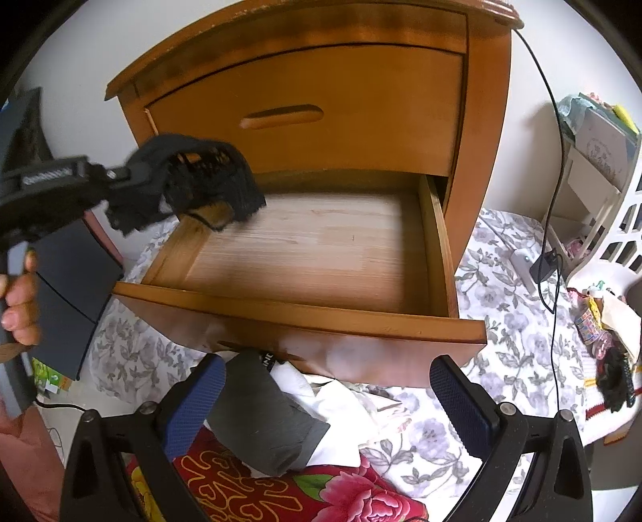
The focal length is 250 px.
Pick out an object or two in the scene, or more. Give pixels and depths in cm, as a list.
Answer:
- black underwear (213, 177): 18.0 cm
- floral sheet (502, 313): 40.6 cm
- drawer (305, 317): 16.6 cm

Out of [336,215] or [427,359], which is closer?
[427,359]

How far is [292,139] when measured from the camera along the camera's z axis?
0.801ft

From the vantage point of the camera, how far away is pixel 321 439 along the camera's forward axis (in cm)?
22.6

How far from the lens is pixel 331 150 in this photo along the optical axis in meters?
0.249

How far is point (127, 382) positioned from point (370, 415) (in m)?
0.551

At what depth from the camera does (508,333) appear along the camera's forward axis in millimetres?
380

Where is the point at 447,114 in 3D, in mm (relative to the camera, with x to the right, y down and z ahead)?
(122, -168, 181)

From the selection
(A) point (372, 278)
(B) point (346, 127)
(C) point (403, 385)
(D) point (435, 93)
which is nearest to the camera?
(D) point (435, 93)

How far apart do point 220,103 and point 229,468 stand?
1.349 ft

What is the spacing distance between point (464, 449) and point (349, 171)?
1.656 ft

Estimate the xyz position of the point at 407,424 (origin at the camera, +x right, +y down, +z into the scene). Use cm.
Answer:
(12.4, 21.4, 31.3)

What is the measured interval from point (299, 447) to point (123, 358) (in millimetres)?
547

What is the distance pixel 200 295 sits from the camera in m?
0.189

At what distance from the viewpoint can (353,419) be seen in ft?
0.847

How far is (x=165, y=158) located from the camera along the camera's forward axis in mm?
145

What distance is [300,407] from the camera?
0.762ft

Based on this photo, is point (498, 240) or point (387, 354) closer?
point (387, 354)
